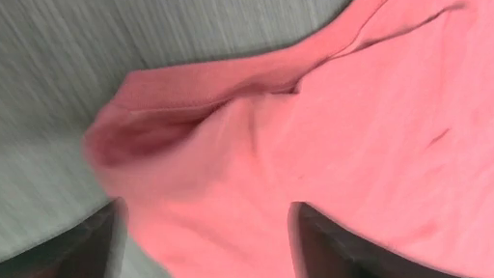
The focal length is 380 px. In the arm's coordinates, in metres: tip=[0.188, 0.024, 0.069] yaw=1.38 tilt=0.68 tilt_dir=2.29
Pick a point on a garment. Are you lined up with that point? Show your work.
Garment: at (386, 122)
Spot straight below the gripper: (165, 167)
Error right in the picture ≈ 0.162 m
Error up in the picture ≈ 0.005 m
Picture right, in the arm's axes = (cos(yaw), sin(yaw)) = (cos(1.38), sin(1.38)) = (0.190, 0.982)
Picture up, in the arm's axes = (-sin(yaw), cos(yaw)) = (-0.982, 0.190)
Move = error right · picture right + error up · picture up = 0.162 · (0.190, 0.982) + 0.005 · (-0.982, 0.190) = (0.026, 0.160) m
Goal = tip + move = (0.188, 0.024) + (0.026, 0.160) = (0.214, 0.184) m
Length of the move = √(0.026² + 0.160²) = 0.162 m
Lined up (within 0.02 m)? 0.162 ≥ 0.02, so no
